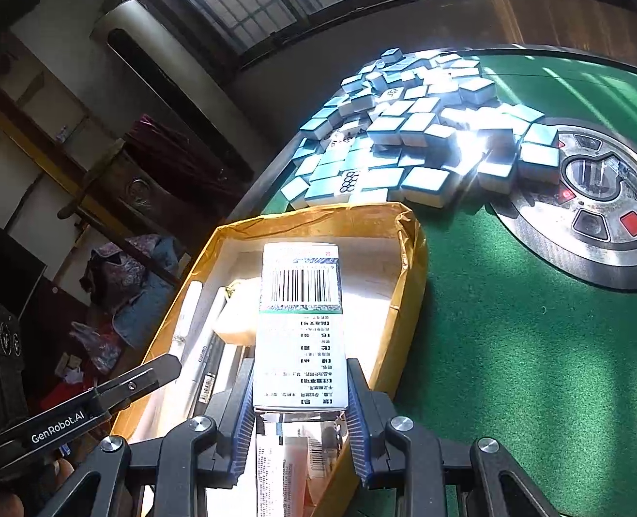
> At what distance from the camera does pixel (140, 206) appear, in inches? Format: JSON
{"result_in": 34.1}
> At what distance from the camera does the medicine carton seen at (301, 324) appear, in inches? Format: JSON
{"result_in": 4.5}
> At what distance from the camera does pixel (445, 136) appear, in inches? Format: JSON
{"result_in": 9.8}
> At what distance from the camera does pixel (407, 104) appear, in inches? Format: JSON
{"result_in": 12.5}
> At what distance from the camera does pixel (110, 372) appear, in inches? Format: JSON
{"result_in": 46.8}
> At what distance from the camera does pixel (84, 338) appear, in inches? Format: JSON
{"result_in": 45.1}
